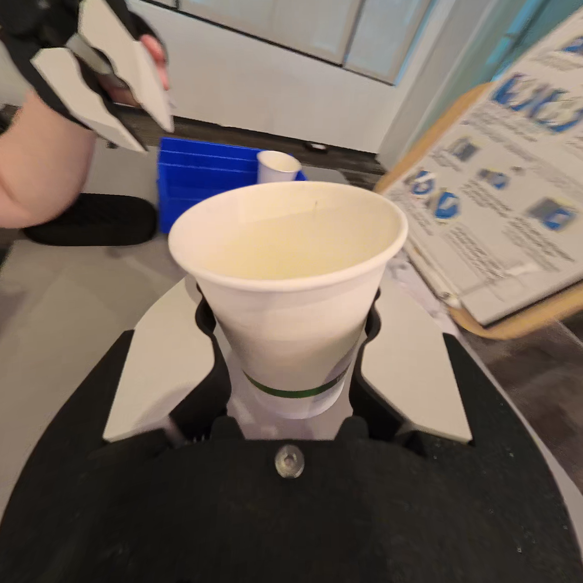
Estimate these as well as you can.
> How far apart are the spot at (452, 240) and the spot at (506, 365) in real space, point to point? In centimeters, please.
Best guess: 169.4 cm.
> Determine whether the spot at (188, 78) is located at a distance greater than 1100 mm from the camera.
Yes
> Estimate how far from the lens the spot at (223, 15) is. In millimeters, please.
About 2014 mm.
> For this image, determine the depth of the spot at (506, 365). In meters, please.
It's about 1.526 m away.
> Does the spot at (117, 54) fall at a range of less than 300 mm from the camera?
Yes
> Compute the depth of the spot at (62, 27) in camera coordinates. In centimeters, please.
18.1 cm or so.
